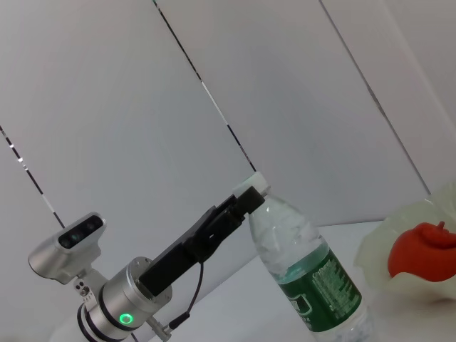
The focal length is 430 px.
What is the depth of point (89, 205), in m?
0.869
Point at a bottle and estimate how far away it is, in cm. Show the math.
Location: (296, 256)
Edges: (276, 281), (328, 247)
Size in pixels = √((328 − 276)² + (281 − 247)²) = 62 px
Real size ≈ 5.7 cm
Depth = focal length × real size / size in pixels = 430 × 5.7 / 62 = 39.5 cm
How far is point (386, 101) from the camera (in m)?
0.614
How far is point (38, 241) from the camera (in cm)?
82.9
